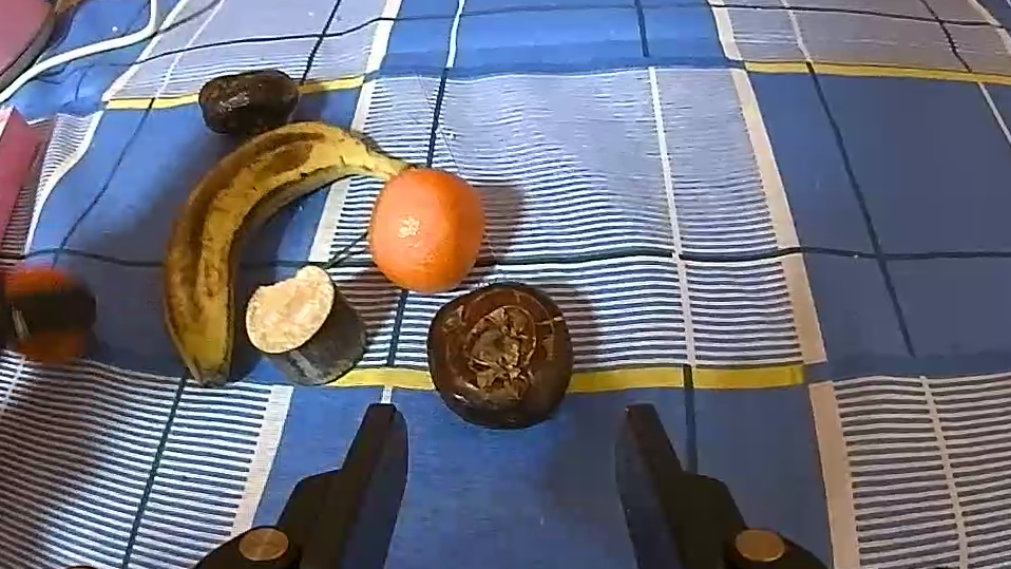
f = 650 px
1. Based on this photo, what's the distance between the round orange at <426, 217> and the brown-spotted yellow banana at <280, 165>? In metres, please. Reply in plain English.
Between the round orange at <426, 217> and the brown-spotted yellow banana at <280, 165>, the distance is 0.083 meters.
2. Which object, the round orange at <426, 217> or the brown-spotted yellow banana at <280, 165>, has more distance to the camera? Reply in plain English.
Between the brown-spotted yellow banana at <280, 165> and the round orange at <426, 217>, the one that lies farther from the camera is the brown-spotted yellow banana.
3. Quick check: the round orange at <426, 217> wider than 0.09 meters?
No
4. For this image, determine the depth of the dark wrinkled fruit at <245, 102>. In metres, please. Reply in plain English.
The range from the camera to the dark wrinkled fruit at <245, 102> is 0.269 meters.
